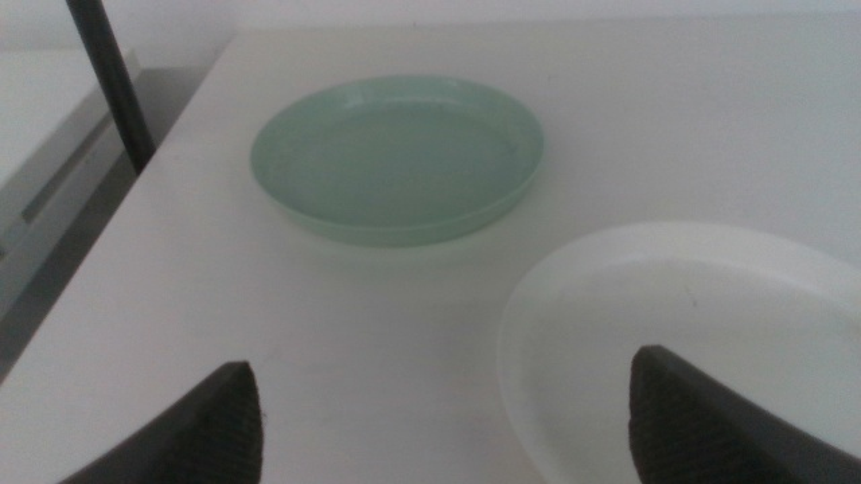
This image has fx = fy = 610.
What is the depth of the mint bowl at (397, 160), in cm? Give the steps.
Real size ≈ 18.4 cm
Edge pixels: (250, 161), (538, 161)
Apparent size = 538 - 250 = 288 px
Distance from the camera = focal length · real size / apparent size = 610 · 18.4 / 288 = 39.0 cm
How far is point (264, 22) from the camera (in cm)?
60.6
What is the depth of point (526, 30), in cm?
59.2
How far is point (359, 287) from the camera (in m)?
0.324
